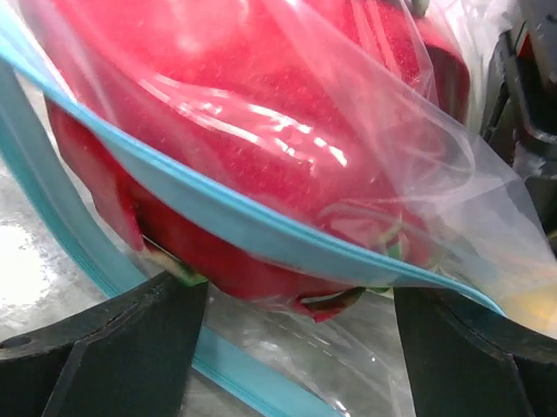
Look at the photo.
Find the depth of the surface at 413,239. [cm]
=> Approximately 8.4 cm.
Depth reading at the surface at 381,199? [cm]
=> Approximately 7.9 cm.
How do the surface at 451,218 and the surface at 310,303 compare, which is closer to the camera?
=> The surface at 451,218.
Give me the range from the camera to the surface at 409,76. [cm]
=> Approximately 8.6 cm.
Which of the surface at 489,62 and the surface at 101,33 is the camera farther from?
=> The surface at 489,62.
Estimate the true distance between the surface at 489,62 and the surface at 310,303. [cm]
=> Approximately 8.2 cm.
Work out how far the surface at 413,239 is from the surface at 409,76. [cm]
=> Approximately 3.3 cm.
